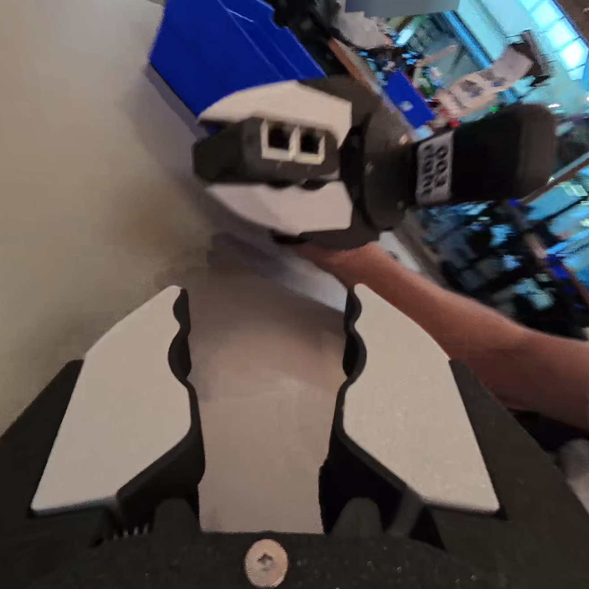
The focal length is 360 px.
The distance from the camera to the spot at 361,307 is 4.4 inches.
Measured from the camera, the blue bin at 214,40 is 14.4 inches away.
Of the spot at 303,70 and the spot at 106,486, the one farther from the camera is the spot at 303,70.
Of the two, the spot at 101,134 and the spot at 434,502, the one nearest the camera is the spot at 434,502.
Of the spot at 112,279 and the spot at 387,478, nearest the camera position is the spot at 387,478.
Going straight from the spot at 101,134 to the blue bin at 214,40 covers 6.4 inches.
